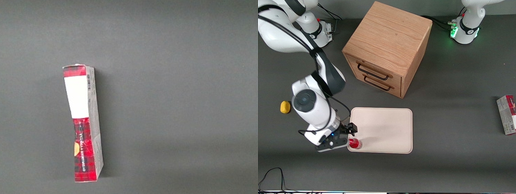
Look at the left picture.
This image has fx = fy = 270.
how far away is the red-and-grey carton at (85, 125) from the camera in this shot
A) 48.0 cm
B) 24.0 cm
A
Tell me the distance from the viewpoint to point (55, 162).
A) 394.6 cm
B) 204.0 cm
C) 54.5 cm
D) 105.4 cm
C
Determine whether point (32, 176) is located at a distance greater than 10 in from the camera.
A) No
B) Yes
B
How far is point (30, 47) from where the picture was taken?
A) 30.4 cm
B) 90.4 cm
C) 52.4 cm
C
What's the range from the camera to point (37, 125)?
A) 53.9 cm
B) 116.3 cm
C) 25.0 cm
A
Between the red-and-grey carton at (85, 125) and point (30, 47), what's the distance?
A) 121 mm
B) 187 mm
B
